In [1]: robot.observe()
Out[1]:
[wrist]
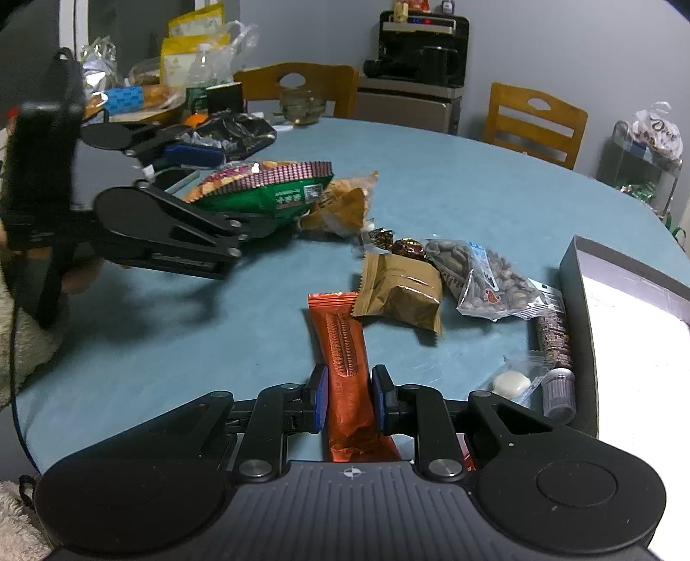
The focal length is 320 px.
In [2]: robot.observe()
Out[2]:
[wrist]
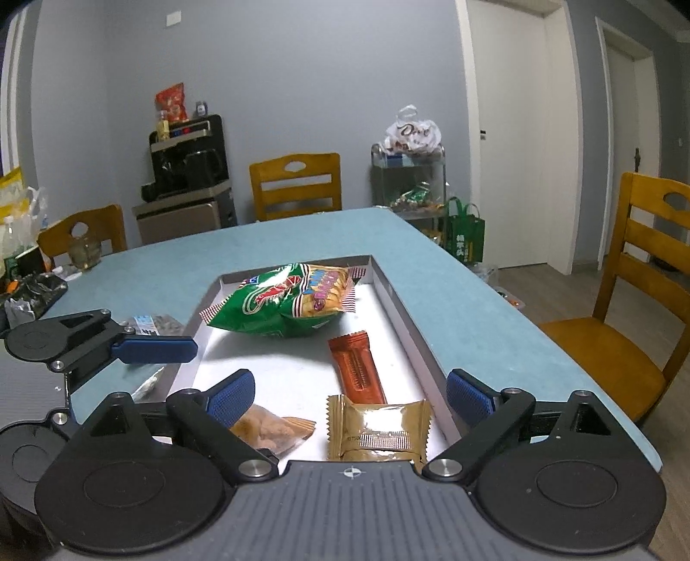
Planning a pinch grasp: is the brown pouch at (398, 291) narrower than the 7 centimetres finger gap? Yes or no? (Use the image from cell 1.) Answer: yes
